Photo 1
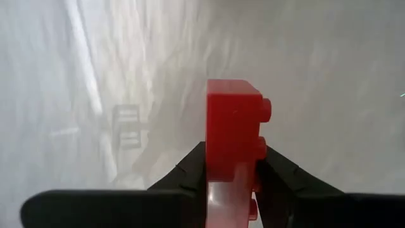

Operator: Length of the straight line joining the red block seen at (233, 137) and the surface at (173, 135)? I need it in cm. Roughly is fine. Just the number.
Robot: 9
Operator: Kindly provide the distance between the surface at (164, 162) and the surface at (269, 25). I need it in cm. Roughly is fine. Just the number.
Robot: 13
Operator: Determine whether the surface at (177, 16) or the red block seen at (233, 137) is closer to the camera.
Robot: red block seen at (233, 137)
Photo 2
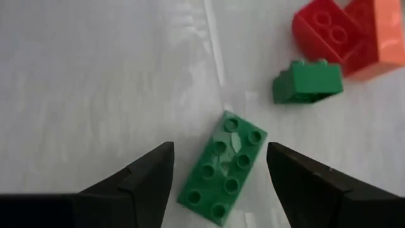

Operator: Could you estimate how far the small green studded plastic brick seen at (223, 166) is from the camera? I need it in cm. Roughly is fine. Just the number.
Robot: 13
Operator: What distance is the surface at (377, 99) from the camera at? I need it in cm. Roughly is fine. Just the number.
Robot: 17
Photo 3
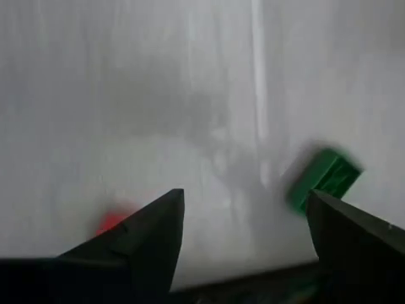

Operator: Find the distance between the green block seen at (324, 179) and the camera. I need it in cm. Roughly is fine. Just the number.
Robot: 23
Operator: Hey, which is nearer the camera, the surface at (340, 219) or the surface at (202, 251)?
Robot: surface at (340, 219)
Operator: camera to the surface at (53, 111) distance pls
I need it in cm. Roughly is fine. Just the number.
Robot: 20
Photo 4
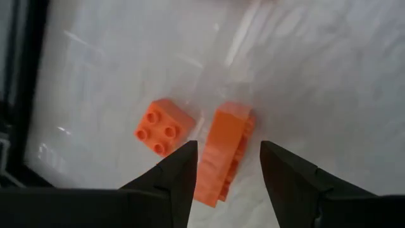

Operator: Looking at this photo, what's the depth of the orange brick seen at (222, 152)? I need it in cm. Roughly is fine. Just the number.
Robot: 12
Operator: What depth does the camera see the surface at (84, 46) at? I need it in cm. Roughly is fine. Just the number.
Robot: 17
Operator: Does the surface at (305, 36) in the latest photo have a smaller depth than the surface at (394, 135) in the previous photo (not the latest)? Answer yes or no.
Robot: Yes.
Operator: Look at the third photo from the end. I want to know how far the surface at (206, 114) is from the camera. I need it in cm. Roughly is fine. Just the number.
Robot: 15
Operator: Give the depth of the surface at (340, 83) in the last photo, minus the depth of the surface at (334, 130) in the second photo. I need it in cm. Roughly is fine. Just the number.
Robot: -4
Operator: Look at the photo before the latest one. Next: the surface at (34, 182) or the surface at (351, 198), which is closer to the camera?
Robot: surface at (34, 182)
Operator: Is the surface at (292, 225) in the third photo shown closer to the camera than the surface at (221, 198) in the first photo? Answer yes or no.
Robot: No.
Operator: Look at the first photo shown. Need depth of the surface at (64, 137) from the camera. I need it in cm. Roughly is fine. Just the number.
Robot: 14
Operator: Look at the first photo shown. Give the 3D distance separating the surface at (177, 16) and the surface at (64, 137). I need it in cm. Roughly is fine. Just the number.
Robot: 12
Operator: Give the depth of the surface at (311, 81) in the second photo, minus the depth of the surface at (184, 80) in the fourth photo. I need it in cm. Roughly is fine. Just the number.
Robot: -2
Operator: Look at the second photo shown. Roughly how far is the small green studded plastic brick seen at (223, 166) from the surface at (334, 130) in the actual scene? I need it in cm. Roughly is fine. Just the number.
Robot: 10
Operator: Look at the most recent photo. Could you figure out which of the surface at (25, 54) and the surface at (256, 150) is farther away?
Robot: surface at (25, 54)
